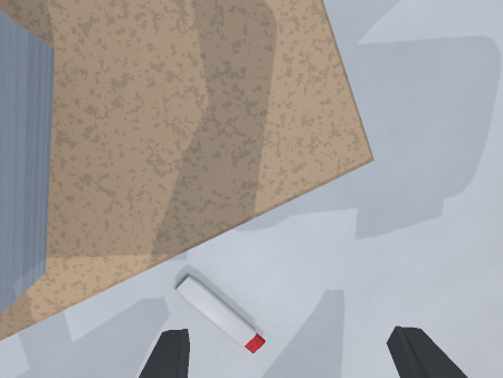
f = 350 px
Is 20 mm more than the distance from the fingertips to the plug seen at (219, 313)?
no

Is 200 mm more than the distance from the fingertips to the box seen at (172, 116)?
yes

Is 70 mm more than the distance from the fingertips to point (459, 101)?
no

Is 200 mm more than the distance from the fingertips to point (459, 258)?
yes

